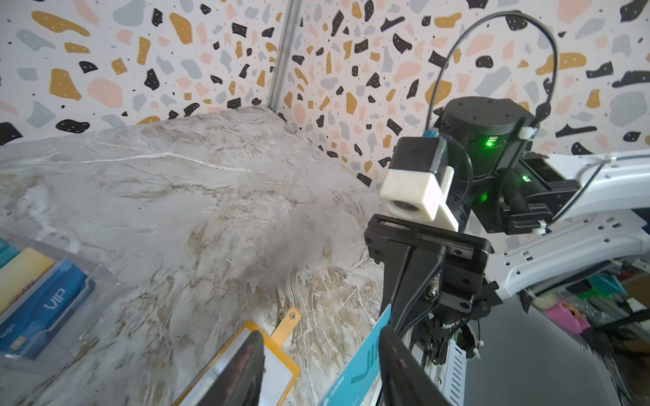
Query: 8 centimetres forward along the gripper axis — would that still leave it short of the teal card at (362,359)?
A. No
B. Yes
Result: A
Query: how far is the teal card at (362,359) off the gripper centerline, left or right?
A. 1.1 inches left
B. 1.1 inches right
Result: B
